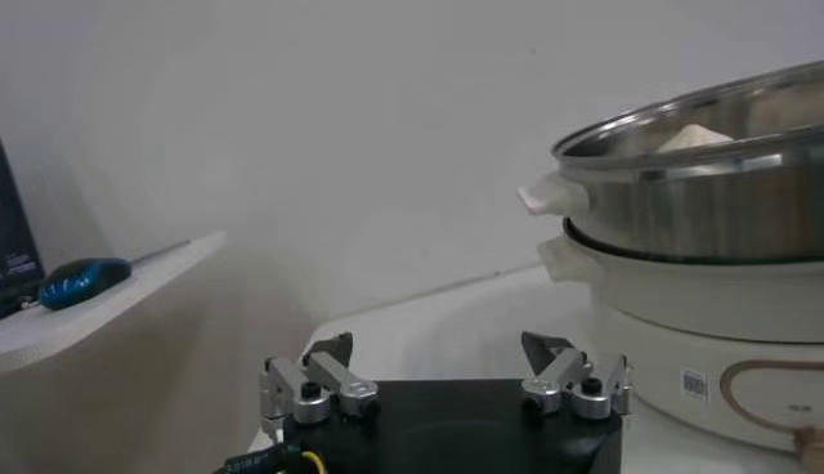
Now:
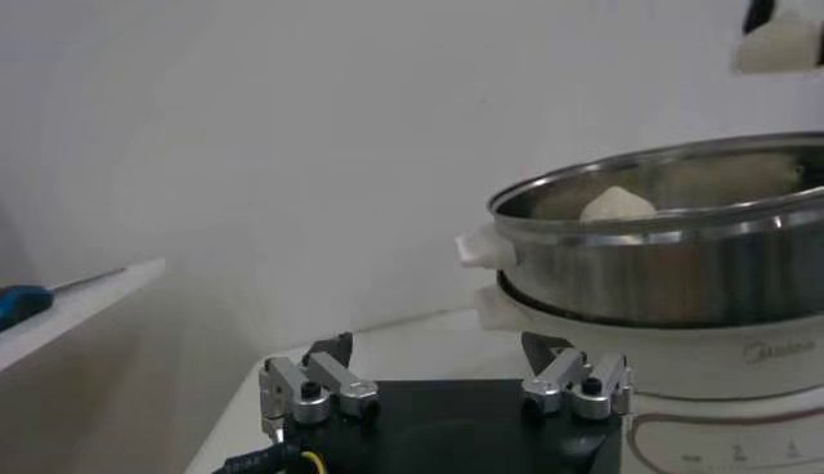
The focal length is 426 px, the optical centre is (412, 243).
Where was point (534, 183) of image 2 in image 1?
[603, 127]
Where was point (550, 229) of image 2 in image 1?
[623, 165]
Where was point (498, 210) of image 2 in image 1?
[565, 153]
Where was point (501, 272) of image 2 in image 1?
[568, 221]
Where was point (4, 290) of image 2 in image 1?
[91, 261]
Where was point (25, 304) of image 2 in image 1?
[108, 274]
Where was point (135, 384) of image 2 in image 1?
[208, 352]
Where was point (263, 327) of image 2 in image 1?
[322, 295]
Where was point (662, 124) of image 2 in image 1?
[742, 57]
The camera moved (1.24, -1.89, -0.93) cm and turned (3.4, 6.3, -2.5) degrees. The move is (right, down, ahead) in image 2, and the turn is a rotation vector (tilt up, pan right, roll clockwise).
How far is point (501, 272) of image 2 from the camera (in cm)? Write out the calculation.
In image 1: (568, 221)
Lens distortion: small
Corrected for the turn = (568, 221) rotated by (-3.4, -6.3, 2.5) degrees = (517, 252)
Parallax in y = 252 - 272 = -20 px
Pixels from centre = 252 - 243 = 9 px
Depth = (focal length * move down - pixels from centre * move ahead) / parallax = (426 * (-1.89) - 9 * (-0.93)) / (-20) = (-805.14 - (-8.37)) / (-20) = -796.77 / (-20) = 39.8 cm
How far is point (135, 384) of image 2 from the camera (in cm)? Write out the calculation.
In image 1: (208, 352)
Lens distortion: small
Corrected for the turn = (208, 352) rotated by (-3.4, -6.3, 2.5) degrees = (137, 376)
Parallax in y = 376 - 384 = -8 px, too small to triangulate
Depth by eye ~ 75.3 cm
